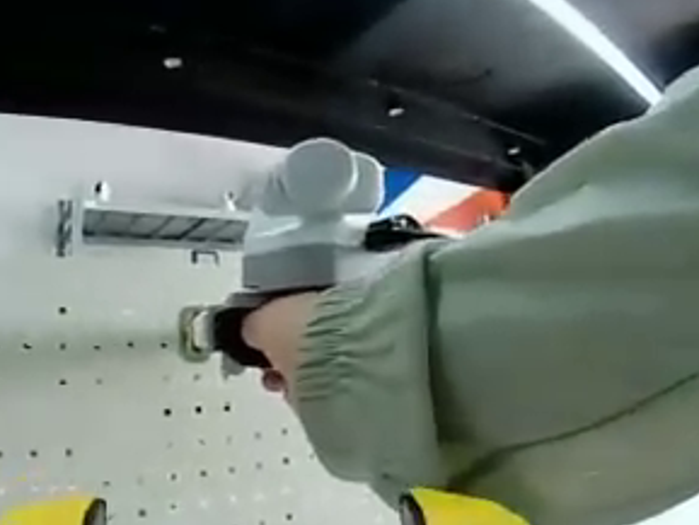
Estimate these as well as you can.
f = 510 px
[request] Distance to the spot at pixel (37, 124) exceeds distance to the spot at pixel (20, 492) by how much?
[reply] The spot at pixel (37, 124) sits deeper in the scene than the spot at pixel (20, 492), by 227 cm.
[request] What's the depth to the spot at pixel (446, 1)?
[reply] The camera depth at the spot at pixel (446, 1) is 276 cm.
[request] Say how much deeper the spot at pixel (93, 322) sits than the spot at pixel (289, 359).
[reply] In this image, the spot at pixel (93, 322) is behind the spot at pixel (289, 359) by roughly 10 cm.
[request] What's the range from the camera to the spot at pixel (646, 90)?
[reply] The spot at pixel (646, 90) appears at a camera distance of 324 cm.
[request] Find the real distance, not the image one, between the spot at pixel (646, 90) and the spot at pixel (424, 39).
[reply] The spot at pixel (646, 90) and the spot at pixel (424, 39) are 179 cm apart.
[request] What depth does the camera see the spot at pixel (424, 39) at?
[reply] Measured from the camera, the spot at pixel (424, 39) is 310 cm away.
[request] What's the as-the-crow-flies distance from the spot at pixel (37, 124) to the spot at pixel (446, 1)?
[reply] The real-world distance between the spot at pixel (37, 124) and the spot at pixel (446, 1) is approximately 256 cm.
